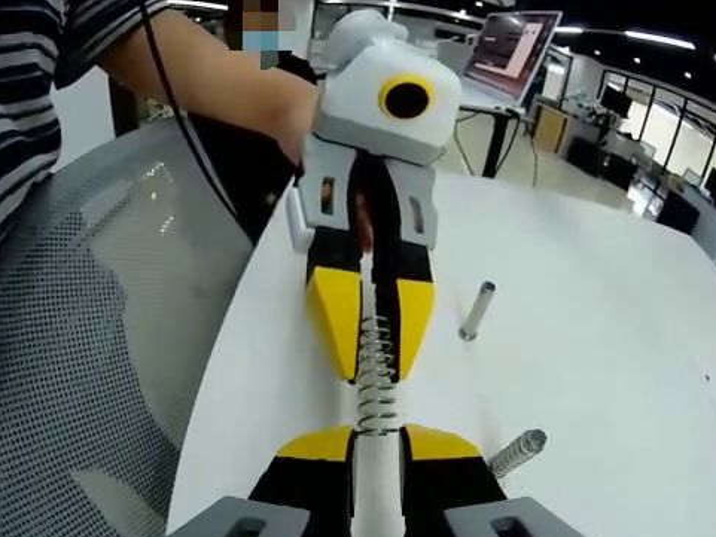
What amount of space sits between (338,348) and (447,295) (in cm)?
20.2

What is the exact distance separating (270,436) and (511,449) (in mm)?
151

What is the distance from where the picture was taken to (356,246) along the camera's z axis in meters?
0.146

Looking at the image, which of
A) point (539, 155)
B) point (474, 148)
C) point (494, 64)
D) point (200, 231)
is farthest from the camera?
point (539, 155)

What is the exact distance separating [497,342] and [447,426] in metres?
0.098

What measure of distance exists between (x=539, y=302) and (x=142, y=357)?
0.378m

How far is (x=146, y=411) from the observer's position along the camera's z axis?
0.575 ft

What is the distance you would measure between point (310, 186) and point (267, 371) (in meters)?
0.143

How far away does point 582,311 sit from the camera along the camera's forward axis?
292mm

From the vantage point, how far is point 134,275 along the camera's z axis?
20.5 centimetres

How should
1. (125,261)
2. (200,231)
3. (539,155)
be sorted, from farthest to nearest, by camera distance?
1. (539,155)
2. (200,231)
3. (125,261)

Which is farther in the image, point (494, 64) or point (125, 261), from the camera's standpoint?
point (494, 64)

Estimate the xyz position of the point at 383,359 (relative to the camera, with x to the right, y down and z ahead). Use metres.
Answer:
(0.011, 0.038, 0.129)

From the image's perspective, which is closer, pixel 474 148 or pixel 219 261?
pixel 219 261

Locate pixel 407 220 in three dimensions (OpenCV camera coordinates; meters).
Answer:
(0.026, -0.026, 0.165)

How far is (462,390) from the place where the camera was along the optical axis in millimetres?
216

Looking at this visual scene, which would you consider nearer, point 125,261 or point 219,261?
point 125,261

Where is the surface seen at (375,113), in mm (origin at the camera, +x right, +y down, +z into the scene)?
(9, -81, 150)

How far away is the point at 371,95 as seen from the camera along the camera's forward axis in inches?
5.63

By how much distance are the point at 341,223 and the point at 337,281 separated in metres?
0.031

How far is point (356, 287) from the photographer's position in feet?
0.446

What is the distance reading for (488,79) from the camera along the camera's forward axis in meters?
0.603

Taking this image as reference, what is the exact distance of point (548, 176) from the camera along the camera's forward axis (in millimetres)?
3063
